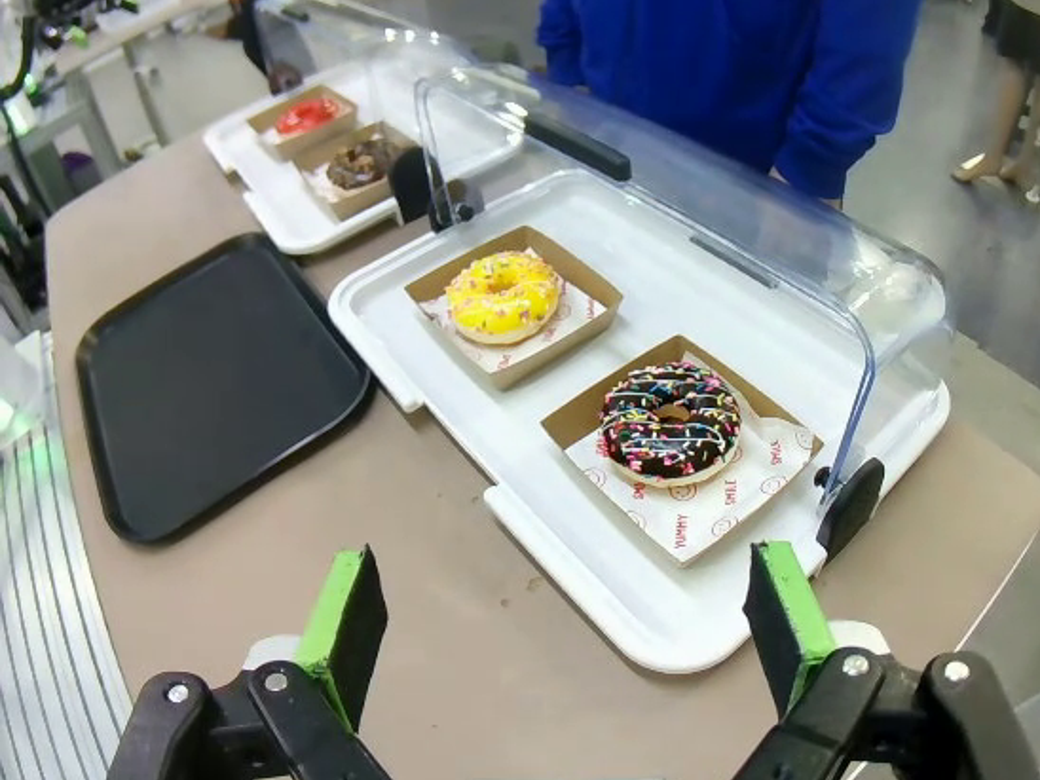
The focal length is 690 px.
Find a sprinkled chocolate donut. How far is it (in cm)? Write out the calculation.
Position in the image: (668, 420)
Edge pixels: (600, 425), (739, 425)
Span in pixels = 739 - 600 = 139 px
True span ≈ 9.0 cm
Depth = focal length · true span / span in pixels = 690 · 9.0 / 139 = 44.7 cm
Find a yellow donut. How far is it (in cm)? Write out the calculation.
Position in the image: (503, 297)
Edge pixels: (448, 298), (558, 298)
Span in pixels = 558 - 448 = 110 px
True span ≈ 9.1 cm
Depth = focal length · true span / span in pixels = 690 · 9.1 / 110 = 57.1 cm
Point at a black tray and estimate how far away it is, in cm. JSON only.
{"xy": [217, 376], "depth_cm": 54.9}
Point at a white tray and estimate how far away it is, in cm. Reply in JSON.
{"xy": [672, 615], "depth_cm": 38.4}
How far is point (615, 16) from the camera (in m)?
0.721
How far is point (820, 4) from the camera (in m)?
0.605
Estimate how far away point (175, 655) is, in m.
0.367
